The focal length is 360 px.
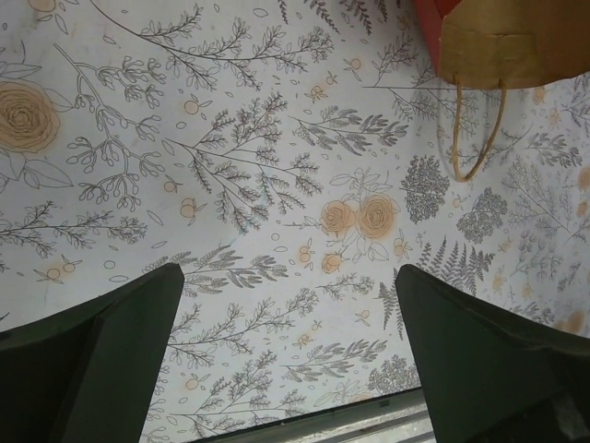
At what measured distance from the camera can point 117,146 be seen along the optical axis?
22.3cm

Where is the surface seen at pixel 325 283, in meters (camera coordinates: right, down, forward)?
(0.024, 0.049, 0.307)

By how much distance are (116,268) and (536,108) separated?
43.3cm

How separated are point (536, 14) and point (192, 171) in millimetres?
359

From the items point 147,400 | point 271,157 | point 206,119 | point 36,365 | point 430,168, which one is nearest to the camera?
point 36,365

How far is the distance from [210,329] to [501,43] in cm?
36.4

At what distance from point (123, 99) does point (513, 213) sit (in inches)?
15.51

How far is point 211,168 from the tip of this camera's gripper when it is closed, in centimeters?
12.9

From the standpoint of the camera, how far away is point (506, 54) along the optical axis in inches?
13.14

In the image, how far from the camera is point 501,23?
33.3 cm

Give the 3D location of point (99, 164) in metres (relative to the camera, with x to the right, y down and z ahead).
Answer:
(-0.123, -0.038, 0.221)

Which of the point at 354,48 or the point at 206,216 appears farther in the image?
the point at 354,48

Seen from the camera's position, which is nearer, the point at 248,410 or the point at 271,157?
the point at 271,157

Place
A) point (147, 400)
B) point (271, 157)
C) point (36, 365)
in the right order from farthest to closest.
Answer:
point (271, 157)
point (147, 400)
point (36, 365)

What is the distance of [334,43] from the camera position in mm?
272

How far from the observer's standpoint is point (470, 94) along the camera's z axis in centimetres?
34.0

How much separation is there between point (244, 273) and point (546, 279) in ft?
1.287

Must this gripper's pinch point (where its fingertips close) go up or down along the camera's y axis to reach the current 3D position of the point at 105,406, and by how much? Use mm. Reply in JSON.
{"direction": "down", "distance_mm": 28}

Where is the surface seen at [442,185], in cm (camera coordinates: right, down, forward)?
(13.9, -4.0, 34.3)

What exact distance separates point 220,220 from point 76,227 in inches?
3.58

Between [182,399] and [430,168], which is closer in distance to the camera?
[182,399]

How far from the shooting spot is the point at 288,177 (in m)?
0.275

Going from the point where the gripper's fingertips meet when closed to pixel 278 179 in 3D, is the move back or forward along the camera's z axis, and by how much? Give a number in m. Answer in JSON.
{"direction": "forward", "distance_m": 0.123}

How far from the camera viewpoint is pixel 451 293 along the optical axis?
109 mm

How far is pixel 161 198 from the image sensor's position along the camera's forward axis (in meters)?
0.240

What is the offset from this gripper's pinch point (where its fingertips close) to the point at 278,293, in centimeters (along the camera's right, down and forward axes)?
(-1.1, 3.5, 14.0)

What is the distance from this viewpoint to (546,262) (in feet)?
1.437
